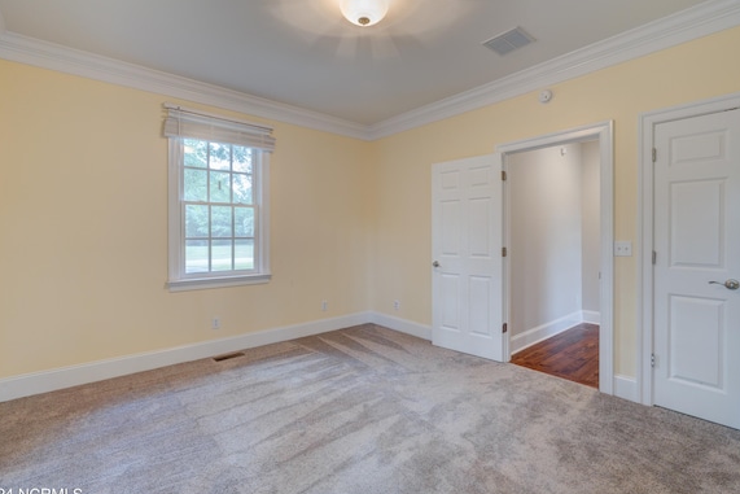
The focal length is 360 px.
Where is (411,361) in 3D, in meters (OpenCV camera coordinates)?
(0.43, 1.16, 3.65)

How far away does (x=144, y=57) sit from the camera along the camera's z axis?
3.10 meters

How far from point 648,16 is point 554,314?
3.33 meters

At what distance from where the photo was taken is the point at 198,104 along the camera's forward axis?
373 centimetres

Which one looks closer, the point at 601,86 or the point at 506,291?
the point at 601,86

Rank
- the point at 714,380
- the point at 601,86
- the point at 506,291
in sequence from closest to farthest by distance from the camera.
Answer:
the point at 714,380 → the point at 601,86 → the point at 506,291

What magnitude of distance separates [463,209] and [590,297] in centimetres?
270

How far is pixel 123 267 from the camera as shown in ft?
11.0

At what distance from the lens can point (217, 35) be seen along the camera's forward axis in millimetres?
2726

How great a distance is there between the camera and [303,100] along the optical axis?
405 centimetres

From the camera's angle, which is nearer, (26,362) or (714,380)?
(714,380)

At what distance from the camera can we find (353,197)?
5030 mm

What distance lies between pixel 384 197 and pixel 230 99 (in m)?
2.23

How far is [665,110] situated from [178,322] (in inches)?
179

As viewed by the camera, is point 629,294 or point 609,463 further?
point 629,294

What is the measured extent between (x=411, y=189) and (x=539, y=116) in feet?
5.76

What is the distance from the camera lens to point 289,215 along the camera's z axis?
4.43 metres

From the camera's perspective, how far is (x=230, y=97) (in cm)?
386

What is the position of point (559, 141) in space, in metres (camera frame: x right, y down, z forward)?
(1.70, -0.94, 3.15)

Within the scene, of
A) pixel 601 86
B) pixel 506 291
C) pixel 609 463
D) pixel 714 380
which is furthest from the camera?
pixel 506 291

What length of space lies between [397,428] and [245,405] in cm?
118

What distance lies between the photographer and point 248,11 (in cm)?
241

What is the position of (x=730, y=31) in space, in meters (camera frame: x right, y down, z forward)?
(2.38, -1.42, 2.28)
